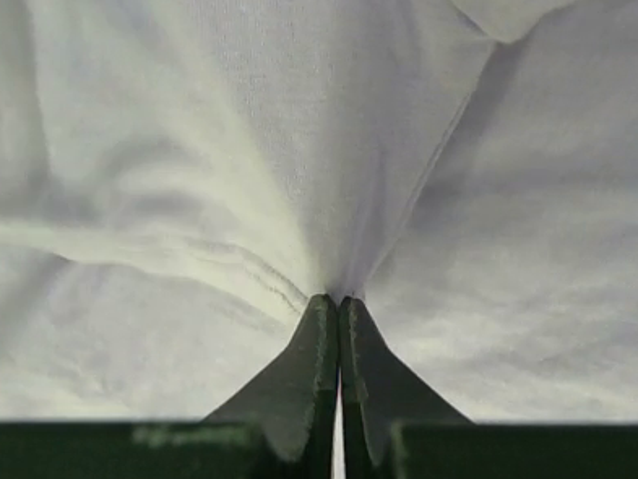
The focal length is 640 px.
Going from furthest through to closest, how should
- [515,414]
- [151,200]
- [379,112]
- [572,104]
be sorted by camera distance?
[151,200] → [515,414] → [379,112] → [572,104]

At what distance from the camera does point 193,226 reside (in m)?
0.208

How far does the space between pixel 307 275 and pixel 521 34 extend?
94mm

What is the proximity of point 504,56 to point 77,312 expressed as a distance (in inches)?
7.70

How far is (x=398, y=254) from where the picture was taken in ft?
0.591

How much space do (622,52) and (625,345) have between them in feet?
0.246

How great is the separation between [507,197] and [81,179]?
0.474 ft

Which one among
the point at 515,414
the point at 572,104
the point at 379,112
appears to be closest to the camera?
the point at 572,104

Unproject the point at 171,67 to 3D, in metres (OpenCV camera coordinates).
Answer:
(-0.043, -0.051, 0.187)

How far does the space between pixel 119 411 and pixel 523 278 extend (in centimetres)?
19.0

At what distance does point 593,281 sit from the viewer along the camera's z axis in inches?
6.23

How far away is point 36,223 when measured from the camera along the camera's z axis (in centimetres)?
24.3

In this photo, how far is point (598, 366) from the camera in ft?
0.550

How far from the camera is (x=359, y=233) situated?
182mm

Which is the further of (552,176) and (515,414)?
(515,414)

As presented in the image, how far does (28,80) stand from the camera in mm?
215

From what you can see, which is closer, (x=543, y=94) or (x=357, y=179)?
(x=543, y=94)

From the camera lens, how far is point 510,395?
18.4 centimetres

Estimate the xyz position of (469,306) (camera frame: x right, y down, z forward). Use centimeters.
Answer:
(4.2, 1.9, 17.7)

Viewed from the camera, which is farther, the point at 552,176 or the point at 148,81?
the point at 148,81

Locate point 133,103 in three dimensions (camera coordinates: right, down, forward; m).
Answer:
(-0.057, -0.042, 0.199)

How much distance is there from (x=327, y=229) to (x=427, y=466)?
15.4 cm

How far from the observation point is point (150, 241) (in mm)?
218
